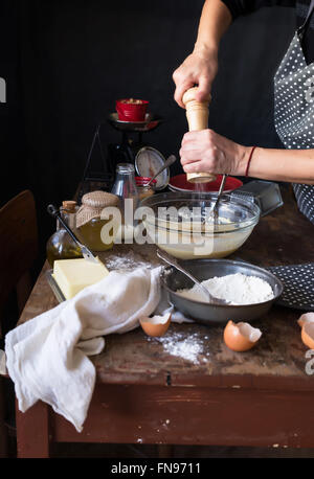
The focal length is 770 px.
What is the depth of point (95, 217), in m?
1.44
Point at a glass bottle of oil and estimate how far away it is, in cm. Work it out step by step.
Pixel: (63, 237)
Endpoints: (52, 267), (70, 201)
Apparent size = sqrt((70 - 52)^2 + (267 - 201)^2) = 68 px
True size: about 12.3 cm
Distance from the camera = focal length * true size / apparent size = 770 * 12.3 / 68 = 139.3 cm
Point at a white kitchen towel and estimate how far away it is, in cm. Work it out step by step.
Pixel: (74, 340)
Endpoints: (18, 401), (160, 267)
Apparent size = sqrt((160 - 18)^2 + (401 - 267)^2) = 195 px
True size: about 29.1 cm
Distance from the camera = focal length * true size / apparent size = 770 * 29.1 / 195 = 114.9 cm
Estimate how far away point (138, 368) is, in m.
1.12
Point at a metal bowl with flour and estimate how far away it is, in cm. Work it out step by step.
Pixel: (217, 310)
Endpoints: (162, 286), (279, 295)
Apparent size = sqrt((279 - 162)^2 + (295 - 286)^2) = 117 px
True size: about 18.7 cm
Distance from the camera = focal length * true size / apparent size = 770 * 18.7 / 117 = 123.1 cm
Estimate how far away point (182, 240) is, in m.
1.40
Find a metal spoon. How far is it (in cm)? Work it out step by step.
Pixel: (189, 276)
Endpoints: (157, 249), (225, 304)
Apparent size = sqrt((225 - 157)^2 + (304 - 249)^2) = 87 px
True size: about 15.2 cm
Distance from the camera = focal length * true size / apparent size = 770 * 15.2 / 87 = 134.5 cm
